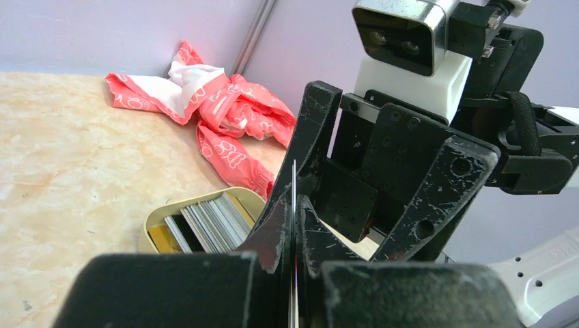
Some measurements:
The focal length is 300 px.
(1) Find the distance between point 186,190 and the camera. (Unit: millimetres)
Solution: Approximately 466 millimetres
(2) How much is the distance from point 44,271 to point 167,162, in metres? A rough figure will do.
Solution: Approximately 0.24 metres
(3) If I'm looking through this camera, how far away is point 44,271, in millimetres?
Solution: Approximately 285 millimetres
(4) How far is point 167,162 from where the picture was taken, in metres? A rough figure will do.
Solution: Approximately 0.49 metres
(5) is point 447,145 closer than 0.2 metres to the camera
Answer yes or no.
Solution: Yes
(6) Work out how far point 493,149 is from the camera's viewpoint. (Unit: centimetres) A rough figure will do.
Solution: Approximately 13 centimetres
